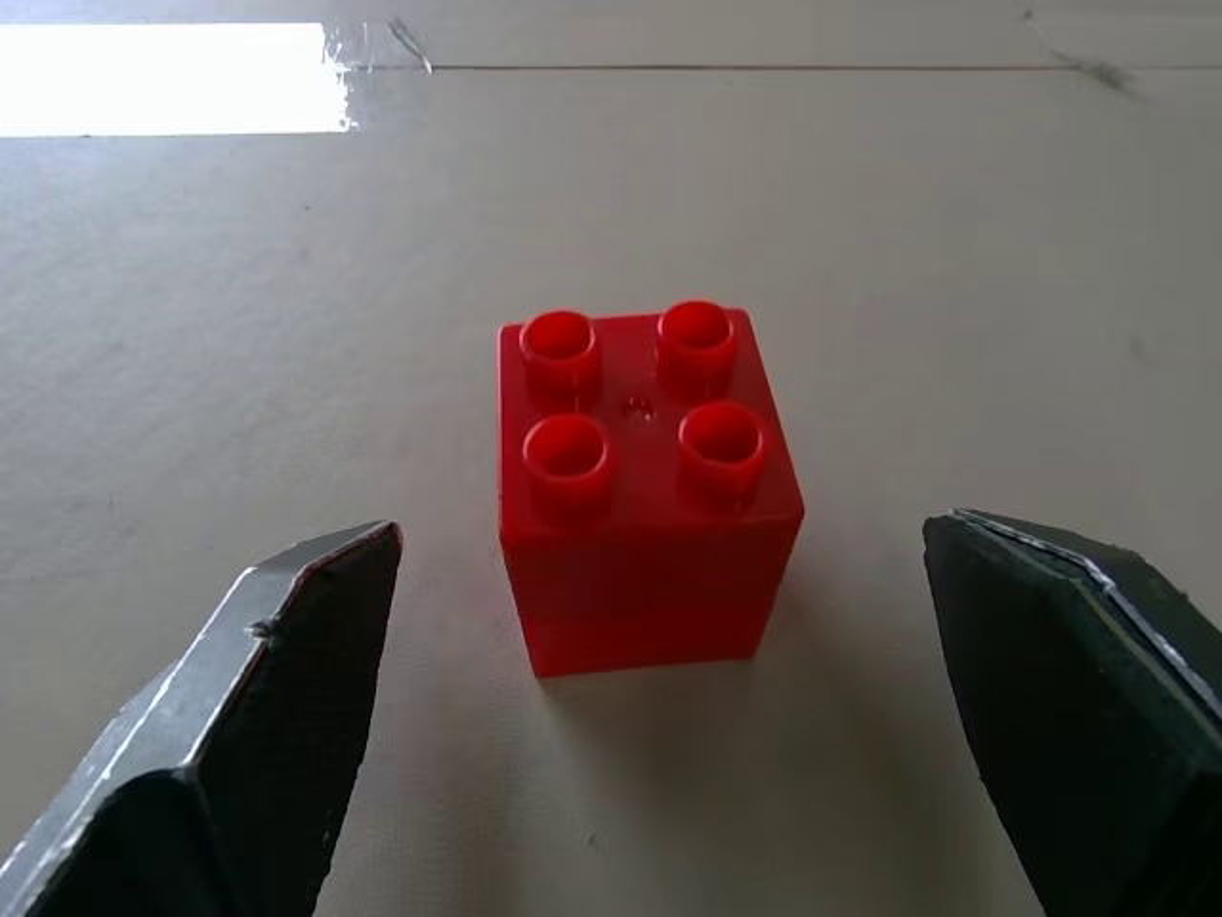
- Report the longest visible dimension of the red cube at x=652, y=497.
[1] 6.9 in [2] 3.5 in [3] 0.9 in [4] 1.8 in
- [4]
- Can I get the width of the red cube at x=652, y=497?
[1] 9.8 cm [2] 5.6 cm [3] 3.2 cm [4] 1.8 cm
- [3]
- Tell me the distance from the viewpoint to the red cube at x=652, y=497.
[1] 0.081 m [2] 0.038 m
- [1]
